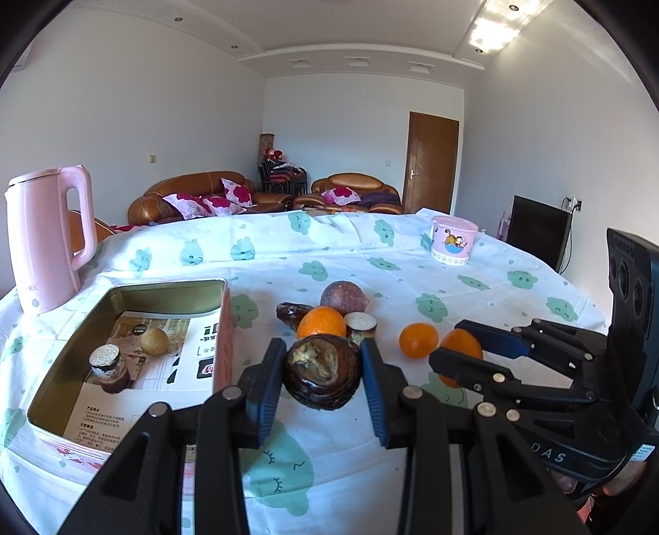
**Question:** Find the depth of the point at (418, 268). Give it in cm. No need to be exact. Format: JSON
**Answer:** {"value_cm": 43}

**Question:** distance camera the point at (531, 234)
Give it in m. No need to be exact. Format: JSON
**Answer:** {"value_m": 1.32}

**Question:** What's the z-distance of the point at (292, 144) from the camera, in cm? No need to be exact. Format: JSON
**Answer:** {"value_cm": 401}

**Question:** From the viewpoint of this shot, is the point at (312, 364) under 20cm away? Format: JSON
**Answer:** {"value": true}

